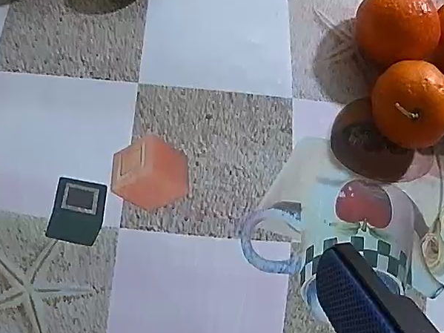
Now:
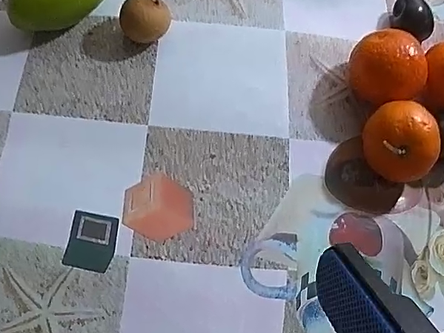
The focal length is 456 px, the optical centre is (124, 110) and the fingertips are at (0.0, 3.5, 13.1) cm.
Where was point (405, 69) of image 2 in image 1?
[417, 26]
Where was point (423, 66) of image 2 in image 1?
[436, 24]
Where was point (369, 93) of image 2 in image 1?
[377, 51]
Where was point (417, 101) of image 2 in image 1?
[430, 61]
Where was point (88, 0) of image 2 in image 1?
out of view
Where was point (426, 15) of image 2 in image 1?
out of view
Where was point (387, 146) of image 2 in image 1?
[399, 109]
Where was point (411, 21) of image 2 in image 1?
out of view
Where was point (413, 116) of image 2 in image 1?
[426, 77]
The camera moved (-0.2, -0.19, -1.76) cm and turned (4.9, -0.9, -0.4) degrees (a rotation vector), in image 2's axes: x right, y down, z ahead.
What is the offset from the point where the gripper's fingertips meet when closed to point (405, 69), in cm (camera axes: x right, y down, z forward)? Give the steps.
In image 1: (417, 26)
Lens distortion: too large to triangulate
Estimated depth: about 18.0 cm
Right of the camera: about 12.9 cm
Down from the camera: about -1.9 cm
Offset = (right, down, depth) - fingertips = (12.9, -1.9, 18.0) - (0.0, 3.5, 13.1) = (12.9, -5.4, 4.9) cm
If I closed now, would that point be between the fingertips? no
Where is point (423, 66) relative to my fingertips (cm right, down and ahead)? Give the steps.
In image 1: (436, 24)
Lens distortion: too large to triangulate
Estimated depth: about 18.2 cm
Right of the camera: about 14.2 cm
Down from the camera: about -2.1 cm
Offset = (right, down, depth) - fingertips = (14.2, -2.1, 18.2) - (0.0, 3.5, 13.1) = (14.2, -5.6, 5.1) cm
If I closed now, would that point be between the fingertips? no
